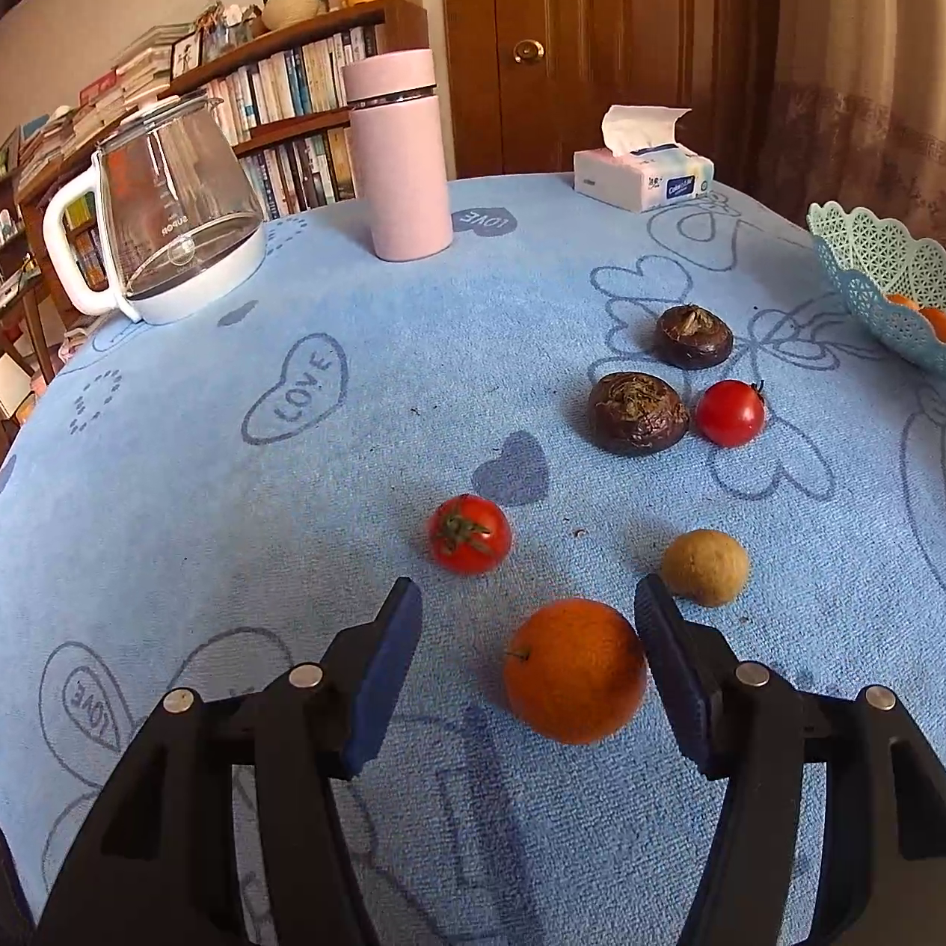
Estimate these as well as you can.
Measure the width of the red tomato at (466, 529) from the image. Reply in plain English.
Best guess: 0.025 meters.
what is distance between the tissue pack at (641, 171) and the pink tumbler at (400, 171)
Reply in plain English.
~0.217 meters
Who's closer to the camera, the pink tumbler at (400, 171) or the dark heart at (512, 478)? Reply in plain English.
That would be the dark heart.
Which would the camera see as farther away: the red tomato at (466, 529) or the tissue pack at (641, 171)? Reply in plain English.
The farther one is the tissue pack.
